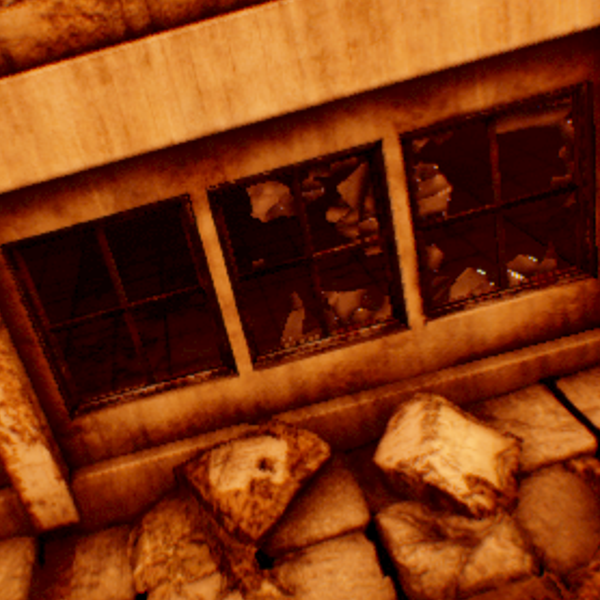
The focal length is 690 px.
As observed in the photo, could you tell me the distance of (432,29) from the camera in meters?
4.48

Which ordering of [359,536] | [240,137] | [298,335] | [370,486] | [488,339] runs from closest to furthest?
[240,137] < [359,536] < [370,486] < [488,339] < [298,335]

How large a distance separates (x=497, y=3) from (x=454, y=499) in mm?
3228

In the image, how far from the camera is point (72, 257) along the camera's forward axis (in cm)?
953

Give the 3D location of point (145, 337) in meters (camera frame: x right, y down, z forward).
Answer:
(-1.66, 0.39, 7.16)

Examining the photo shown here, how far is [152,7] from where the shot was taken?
4.12m

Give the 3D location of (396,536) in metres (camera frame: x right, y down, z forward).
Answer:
(0.60, 1.57, 4.86)

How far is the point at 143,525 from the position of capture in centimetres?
541

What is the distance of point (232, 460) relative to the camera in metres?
5.43

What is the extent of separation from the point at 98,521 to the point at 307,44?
408 cm

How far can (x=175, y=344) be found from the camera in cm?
693

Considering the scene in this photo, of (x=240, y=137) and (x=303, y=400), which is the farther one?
(x=303, y=400)

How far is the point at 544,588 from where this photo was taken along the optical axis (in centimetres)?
437

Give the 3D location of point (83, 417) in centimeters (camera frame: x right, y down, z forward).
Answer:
(-174, 93, 533)

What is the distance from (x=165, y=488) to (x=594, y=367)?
3.57 meters

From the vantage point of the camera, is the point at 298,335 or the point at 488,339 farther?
the point at 298,335

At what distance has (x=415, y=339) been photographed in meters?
5.68

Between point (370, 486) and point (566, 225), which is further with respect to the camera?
point (566, 225)

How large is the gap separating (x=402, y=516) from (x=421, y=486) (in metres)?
0.25

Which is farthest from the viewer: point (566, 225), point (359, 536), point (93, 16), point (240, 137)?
point (566, 225)

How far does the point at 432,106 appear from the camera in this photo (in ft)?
15.9

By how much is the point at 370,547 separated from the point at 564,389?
204 cm

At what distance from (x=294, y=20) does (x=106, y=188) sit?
64.6 inches
